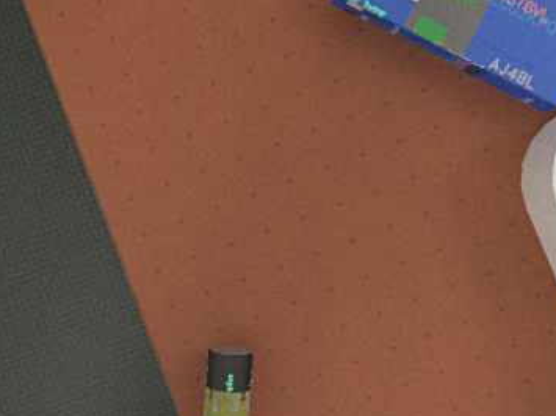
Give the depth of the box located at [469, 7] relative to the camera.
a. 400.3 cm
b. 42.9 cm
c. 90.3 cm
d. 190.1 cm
b.
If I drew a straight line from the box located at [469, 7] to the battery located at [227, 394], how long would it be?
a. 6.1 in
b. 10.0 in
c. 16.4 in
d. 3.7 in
b.
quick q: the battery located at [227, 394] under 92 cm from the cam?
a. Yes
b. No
a.
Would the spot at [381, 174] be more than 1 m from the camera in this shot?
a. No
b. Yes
a.
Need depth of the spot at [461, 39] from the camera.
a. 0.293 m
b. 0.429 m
b.
